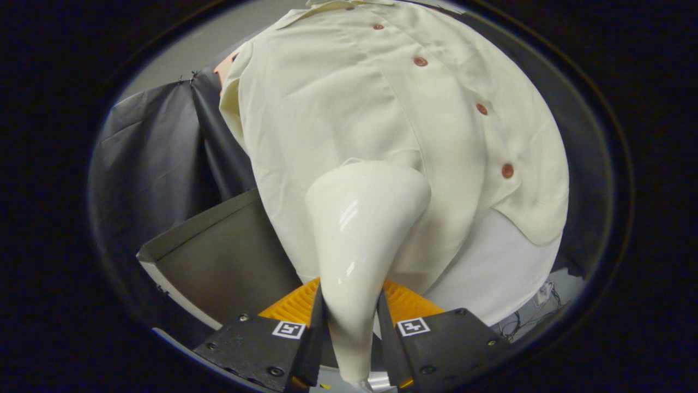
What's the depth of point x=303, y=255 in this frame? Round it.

roughly 21 cm

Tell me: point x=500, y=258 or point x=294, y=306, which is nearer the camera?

point x=294, y=306

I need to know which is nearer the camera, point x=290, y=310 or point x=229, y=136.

point x=290, y=310

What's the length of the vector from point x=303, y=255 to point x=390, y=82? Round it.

roughly 25 cm

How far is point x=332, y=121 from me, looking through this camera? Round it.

roughly 16 cm

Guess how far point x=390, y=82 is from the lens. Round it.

roughly 14 cm

